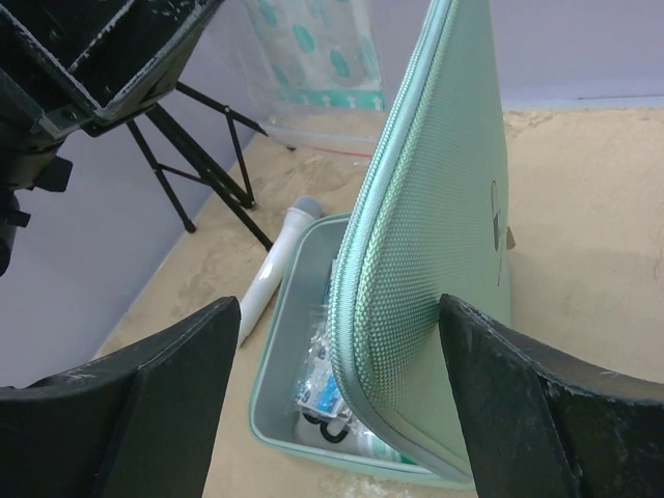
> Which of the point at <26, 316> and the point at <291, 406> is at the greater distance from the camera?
The point at <26, 316>.
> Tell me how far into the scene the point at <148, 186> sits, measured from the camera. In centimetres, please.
About 76.4 cm.
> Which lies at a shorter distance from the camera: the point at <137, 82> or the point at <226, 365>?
The point at <226, 365>.
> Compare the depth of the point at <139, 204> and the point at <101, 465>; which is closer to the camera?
The point at <101, 465>.
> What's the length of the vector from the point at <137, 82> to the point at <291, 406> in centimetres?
About 35.0 cm.
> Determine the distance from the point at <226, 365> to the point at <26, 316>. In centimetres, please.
About 71.7 cm.
